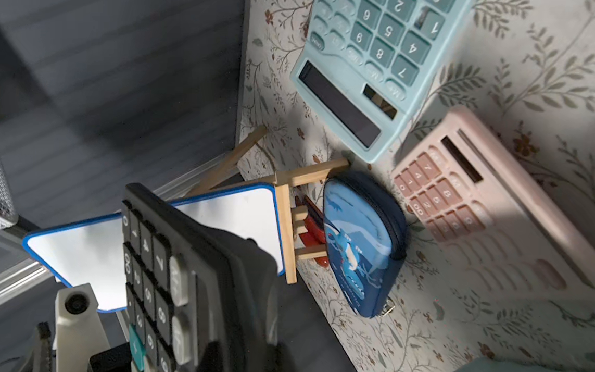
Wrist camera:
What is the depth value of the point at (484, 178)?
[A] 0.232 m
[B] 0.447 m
A
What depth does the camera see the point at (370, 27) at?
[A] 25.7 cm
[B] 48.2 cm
A
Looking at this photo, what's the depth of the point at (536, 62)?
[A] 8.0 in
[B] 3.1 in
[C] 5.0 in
A
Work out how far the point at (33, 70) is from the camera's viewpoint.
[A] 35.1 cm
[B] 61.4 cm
A
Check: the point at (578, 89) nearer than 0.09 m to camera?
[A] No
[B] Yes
A
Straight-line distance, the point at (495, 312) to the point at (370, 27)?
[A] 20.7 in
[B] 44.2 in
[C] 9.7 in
C
